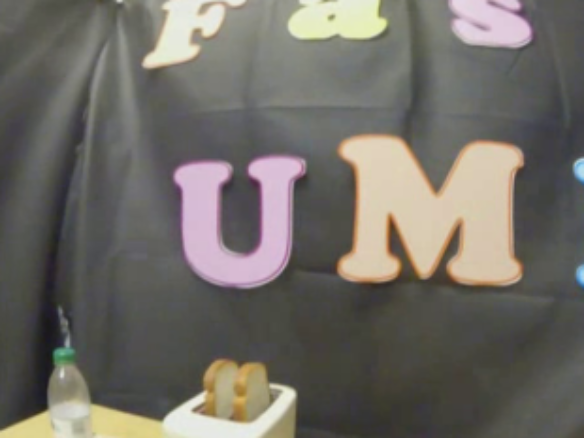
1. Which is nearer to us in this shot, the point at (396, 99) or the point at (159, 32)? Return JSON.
{"value": "point at (396, 99)"}
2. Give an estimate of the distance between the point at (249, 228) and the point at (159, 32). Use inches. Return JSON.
{"value_in": 31.0}
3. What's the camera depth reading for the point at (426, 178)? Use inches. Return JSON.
{"value_in": 29.9}
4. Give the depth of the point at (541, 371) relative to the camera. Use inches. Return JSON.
{"value_in": 24.1}
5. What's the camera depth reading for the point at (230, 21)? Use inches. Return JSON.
{"value_in": 39.6}
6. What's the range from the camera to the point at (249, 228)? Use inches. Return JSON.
{"value_in": 33.5}
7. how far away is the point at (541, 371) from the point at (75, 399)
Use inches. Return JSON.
{"value_in": 30.7}
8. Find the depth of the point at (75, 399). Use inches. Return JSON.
{"value_in": 18.5}
